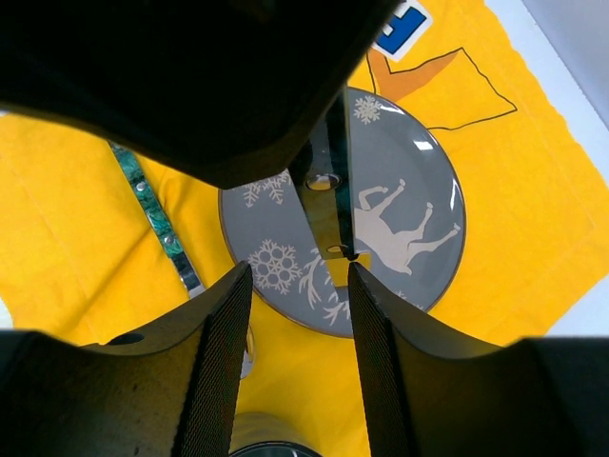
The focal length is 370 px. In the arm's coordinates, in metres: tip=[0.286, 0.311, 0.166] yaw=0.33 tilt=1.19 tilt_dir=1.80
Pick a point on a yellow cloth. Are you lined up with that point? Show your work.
Yellow cloth: pixel (88, 273)
Spot straight below the gripper: (254, 306)
Offset right in the picture ~ -0.116 m
Offset up in the picture ~ 0.017 m
Picture right, in the arm's axes = (cos(yaw), sin(yaw)) = (cos(0.33), sin(0.33)) = (0.946, 0.324)
Picture up, in the arm's axes = (-sin(yaw), cos(yaw)) = (-0.324, 0.946)
Move = offset right * picture right + offset up * picture up = -0.116 * (0.946, 0.324) + 0.017 * (-0.324, 0.946) = (-0.115, -0.022) m
New position = tip + move = (0.286, 0.311) + (-0.115, -0.022) = (0.171, 0.289) m
Length of the move = sqrt((-0.115)**2 + (-0.022)**2) = 0.117 m
Lined up (within 0.02 m)? 0.117 >= 0.02, so no
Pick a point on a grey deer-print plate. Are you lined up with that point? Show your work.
Grey deer-print plate: pixel (409, 208)
Spot straight below the gripper: (254, 306)
Offset right in the picture ~ 0.132 m
Offset up in the picture ~ 0.089 m
Picture right, in the arm's axes = (cos(yaw), sin(yaw)) = (cos(0.33), sin(0.33)) = (0.946, 0.324)
Picture up, in the arm's axes = (-sin(yaw), cos(yaw)) = (-0.324, 0.946)
Move = offset right * picture right + offset up * picture up = 0.132 * (0.946, 0.324) + 0.089 * (-0.324, 0.946) = (0.096, 0.127) m
New position = tip + move = (0.286, 0.311) + (0.096, 0.127) = (0.382, 0.438) m
Length of the move = sqrt(0.096**2 + 0.127**2) = 0.159 m
Lined up (within 0.02 m)? 0.159 >= 0.02, so no
